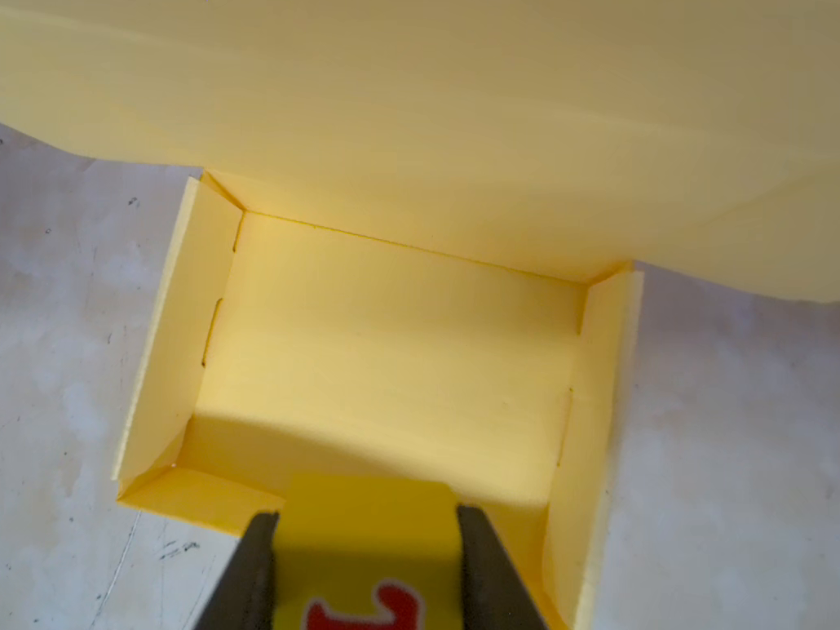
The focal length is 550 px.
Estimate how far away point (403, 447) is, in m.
0.207
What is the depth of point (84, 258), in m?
0.243
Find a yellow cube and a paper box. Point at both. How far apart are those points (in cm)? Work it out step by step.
Yellow cube: at (368, 613), depth ~ 7.3 cm
Paper box: at (392, 352), depth ~ 21.4 cm
Gap across the image ~ 1.4 cm
Depth gap = 21.4 - 7.3 = 14.1 cm
Straight-line distance = sqrt(gap across the image**2 + depth gap**2) = sqrt(1.4**2 + 14.1**2) = 14.2 cm
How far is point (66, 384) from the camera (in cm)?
23.2
